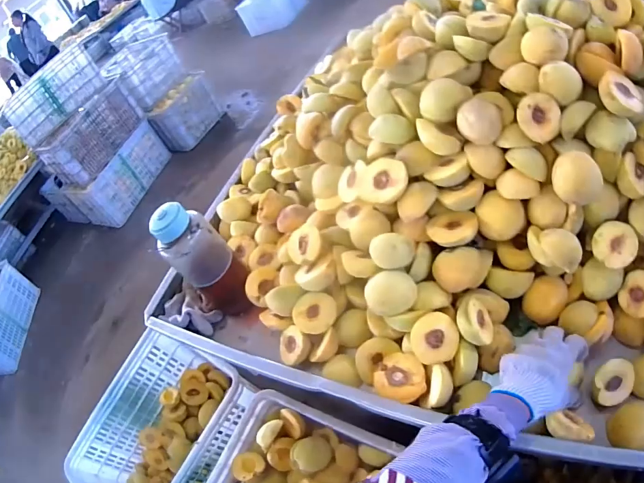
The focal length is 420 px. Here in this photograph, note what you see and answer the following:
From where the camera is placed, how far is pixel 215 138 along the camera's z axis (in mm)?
2188

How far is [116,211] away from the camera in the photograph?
6.336 ft

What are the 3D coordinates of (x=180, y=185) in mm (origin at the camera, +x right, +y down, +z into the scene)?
(-692, -266, 1957)

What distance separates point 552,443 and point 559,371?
0.291 ft

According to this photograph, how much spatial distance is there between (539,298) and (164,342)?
93.8cm

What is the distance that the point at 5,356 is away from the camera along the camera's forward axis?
4.997ft

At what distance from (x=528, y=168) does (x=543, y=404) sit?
30.3 cm

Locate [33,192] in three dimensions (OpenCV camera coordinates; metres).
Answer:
(-2.017, -0.319, 2.407)

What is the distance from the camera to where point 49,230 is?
231.2 cm

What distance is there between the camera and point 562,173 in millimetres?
462

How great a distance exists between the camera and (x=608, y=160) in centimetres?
45.3

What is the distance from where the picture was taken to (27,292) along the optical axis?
1.807 metres

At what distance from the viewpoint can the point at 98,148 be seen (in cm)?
176.9

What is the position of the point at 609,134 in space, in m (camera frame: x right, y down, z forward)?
(0.377, -0.139, 0.445)

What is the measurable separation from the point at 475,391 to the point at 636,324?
25.0cm

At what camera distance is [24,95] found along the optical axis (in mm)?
1577

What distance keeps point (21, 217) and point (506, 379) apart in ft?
9.968
